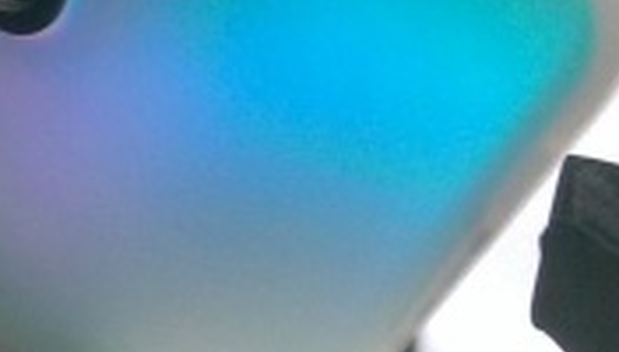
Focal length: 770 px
(1) Looking at this photo, what's the depth of pixel <451, 311>? (in centimeters)
Solution: 33.2
(2) Find the real distance, not the image one, between pixel <451, 311> and the case near <233, 135>. (in centimeters)
Solution: 25.4
(3) Given pixel <8, 262> and the case near <233, 135>, return the one closer to the camera.
Solution: case near <233, 135>
(4) Guess how far pixel <367, 322> is from the lens. (in centimeters)
Solution: 10.4
